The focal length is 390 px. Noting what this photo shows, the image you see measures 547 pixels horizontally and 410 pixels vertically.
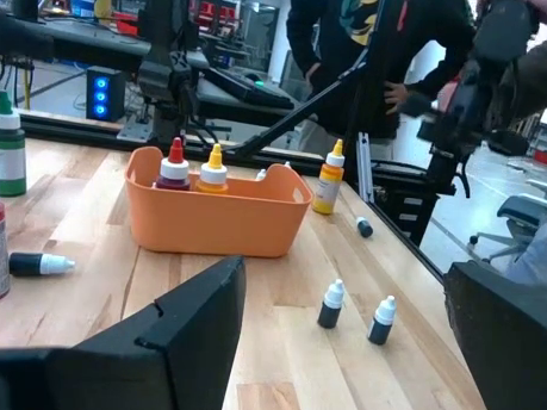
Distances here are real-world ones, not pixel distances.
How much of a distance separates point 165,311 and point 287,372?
29.0 cm

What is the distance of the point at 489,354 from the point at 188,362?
0.063 metres

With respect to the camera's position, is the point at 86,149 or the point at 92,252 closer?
the point at 92,252

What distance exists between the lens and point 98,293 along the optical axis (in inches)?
14.77

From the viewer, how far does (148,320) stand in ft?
0.228

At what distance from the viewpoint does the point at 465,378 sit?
0.355m

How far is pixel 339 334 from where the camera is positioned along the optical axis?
15.09 inches

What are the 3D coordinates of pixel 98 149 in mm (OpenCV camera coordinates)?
(-291, -93, 678)

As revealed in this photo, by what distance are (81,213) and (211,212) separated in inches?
7.09

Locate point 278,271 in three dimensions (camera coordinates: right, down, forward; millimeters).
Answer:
(7, 79, 463)

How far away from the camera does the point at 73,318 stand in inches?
13.49

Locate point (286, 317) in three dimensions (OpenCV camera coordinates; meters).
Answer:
(0.014, 0.115, 0.393)

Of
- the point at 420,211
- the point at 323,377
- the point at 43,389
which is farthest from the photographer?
the point at 420,211

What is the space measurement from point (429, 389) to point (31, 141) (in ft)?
2.200

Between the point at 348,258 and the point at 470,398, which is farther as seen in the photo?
the point at 348,258

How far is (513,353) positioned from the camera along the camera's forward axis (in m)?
0.072

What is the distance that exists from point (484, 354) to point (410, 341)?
13.36 inches

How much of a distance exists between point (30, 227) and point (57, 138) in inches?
11.52

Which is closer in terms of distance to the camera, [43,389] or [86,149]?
[43,389]

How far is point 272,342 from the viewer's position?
1.179 ft

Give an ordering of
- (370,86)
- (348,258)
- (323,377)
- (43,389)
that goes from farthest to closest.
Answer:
(370,86) > (348,258) > (323,377) > (43,389)

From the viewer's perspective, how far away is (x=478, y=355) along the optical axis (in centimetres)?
8.4

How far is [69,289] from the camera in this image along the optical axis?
37.7 centimetres
